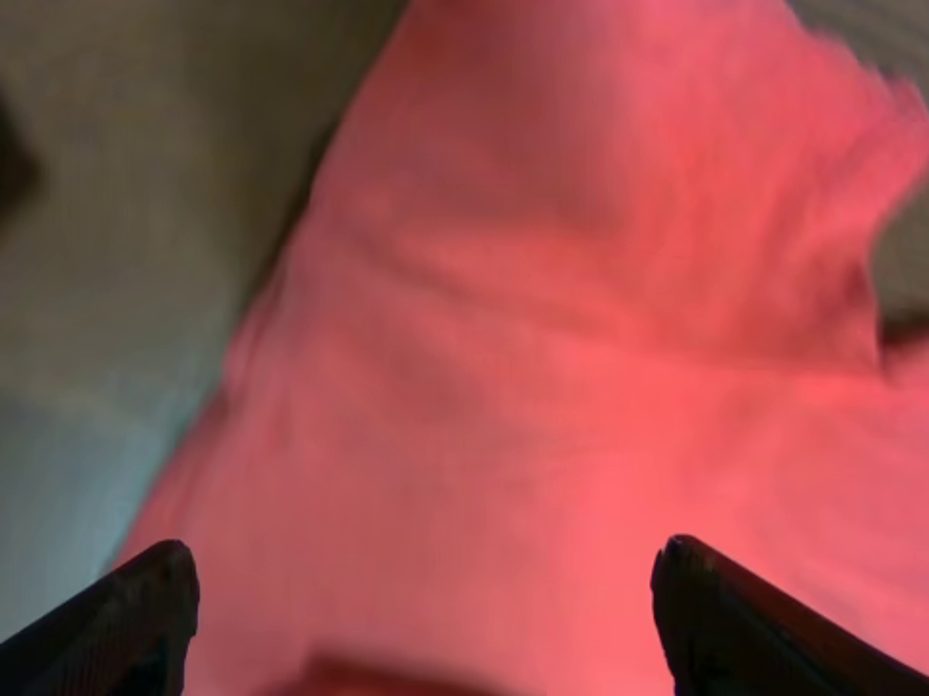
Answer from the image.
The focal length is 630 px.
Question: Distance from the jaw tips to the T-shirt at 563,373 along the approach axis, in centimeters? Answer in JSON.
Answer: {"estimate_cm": 13.2}

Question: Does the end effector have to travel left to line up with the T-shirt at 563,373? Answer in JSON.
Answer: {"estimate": false}

